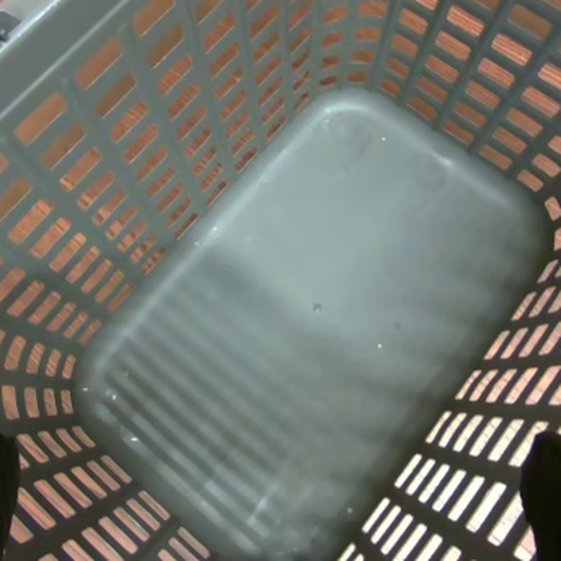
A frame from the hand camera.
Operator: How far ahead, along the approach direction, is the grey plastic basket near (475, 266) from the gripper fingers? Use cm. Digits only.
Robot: 30.9
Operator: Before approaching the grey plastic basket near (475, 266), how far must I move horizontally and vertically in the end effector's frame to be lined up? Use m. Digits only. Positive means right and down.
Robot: [0.170, 0.112]
